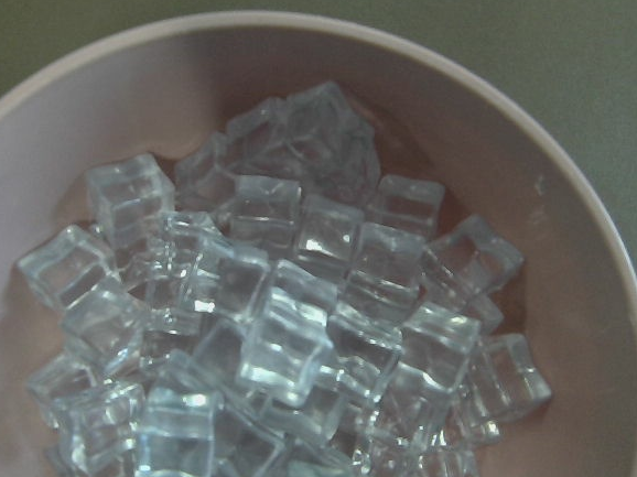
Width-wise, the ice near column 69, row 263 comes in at 28 millimeters.
